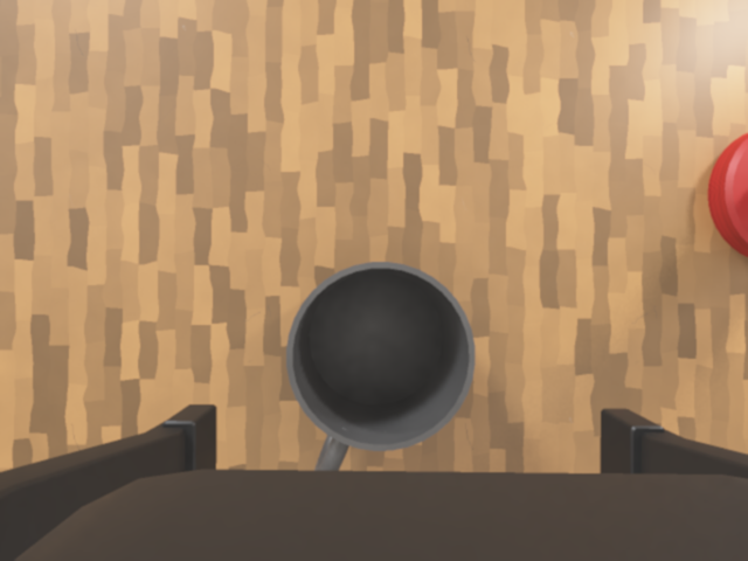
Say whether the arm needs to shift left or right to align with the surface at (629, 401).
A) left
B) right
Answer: B
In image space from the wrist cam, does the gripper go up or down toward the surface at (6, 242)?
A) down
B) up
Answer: B
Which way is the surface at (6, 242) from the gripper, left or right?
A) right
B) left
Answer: B
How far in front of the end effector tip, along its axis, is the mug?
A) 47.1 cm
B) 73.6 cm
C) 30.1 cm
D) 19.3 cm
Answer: D
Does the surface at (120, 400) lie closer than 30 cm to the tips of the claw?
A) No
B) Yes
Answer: B
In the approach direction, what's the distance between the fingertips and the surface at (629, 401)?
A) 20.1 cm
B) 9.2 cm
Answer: A
